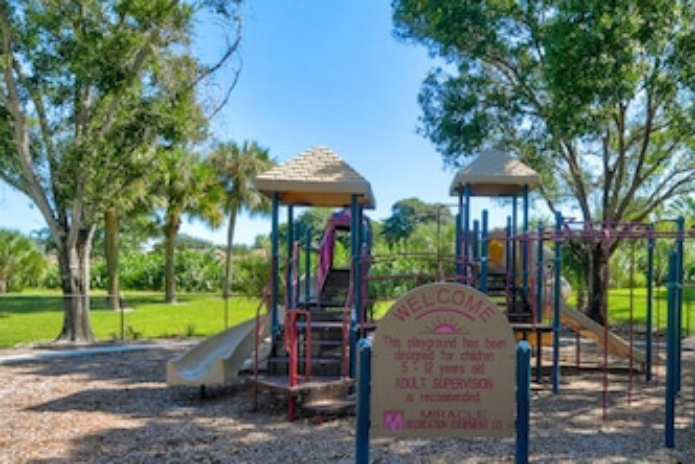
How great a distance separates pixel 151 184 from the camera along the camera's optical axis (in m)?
18.9

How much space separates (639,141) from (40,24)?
16237 millimetres

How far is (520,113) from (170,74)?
9.79m

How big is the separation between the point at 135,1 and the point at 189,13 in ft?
5.71

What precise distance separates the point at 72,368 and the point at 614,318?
766 inches

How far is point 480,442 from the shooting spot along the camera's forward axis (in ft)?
23.4

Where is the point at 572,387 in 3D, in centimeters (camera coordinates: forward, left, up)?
(1077, -392, -272)

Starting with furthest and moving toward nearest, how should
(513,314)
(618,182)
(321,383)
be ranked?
1. (618,182)
2. (513,314)
3. (321,383)

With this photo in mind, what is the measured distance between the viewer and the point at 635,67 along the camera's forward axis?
15064mm

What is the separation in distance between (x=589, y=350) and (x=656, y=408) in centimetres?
744

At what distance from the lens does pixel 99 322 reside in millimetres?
25761

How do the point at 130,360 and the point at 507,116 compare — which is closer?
the point at 130,360

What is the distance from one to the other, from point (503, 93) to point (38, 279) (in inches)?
1494

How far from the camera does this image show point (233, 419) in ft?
28.9

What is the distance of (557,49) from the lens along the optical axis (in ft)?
49.4

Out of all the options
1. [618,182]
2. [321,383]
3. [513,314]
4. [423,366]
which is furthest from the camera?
[618,182]

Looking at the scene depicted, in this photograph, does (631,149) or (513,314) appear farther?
(631,149)

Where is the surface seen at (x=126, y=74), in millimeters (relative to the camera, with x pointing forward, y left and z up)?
(16936, 4974, 3609)

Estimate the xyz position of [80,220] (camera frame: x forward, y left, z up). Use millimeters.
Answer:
(18186, 6556, 197)

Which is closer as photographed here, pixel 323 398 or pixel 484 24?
pixel 323 398

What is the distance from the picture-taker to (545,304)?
1295cm

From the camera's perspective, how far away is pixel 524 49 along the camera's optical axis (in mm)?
19436

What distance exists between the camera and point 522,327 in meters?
9.93
